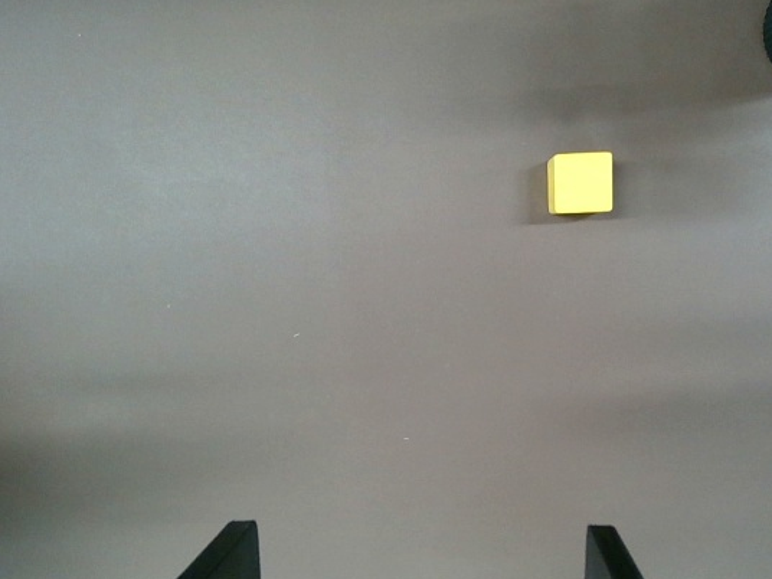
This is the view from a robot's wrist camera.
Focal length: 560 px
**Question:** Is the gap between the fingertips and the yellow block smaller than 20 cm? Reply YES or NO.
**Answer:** NO

